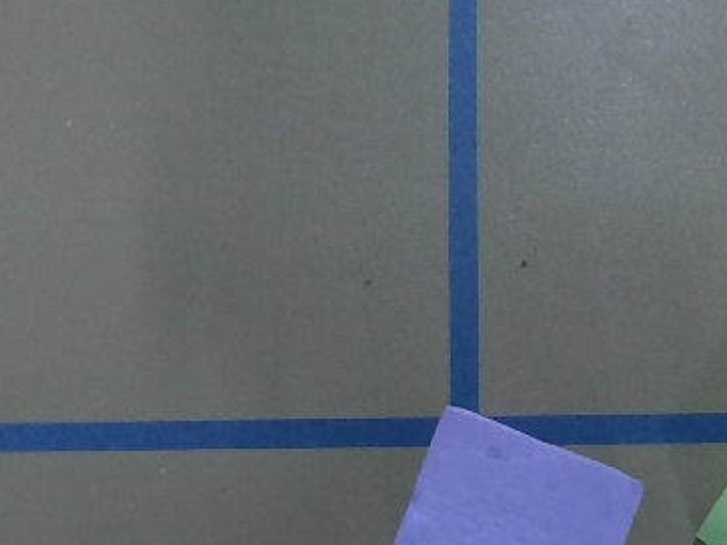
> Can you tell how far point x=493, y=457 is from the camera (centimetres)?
25.1
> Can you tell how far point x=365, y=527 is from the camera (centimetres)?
31.0
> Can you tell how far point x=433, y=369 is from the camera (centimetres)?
31.5
